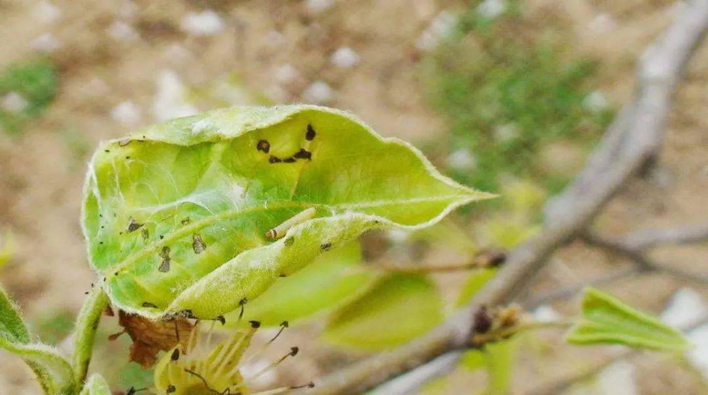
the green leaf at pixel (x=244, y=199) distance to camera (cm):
12.6
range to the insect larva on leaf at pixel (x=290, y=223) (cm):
12.2
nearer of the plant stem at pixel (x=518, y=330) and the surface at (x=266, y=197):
surface at (x=266, y=197)
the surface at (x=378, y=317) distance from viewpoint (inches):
9.0
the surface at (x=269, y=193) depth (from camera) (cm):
12.7
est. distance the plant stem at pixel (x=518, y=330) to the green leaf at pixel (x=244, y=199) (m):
0.084
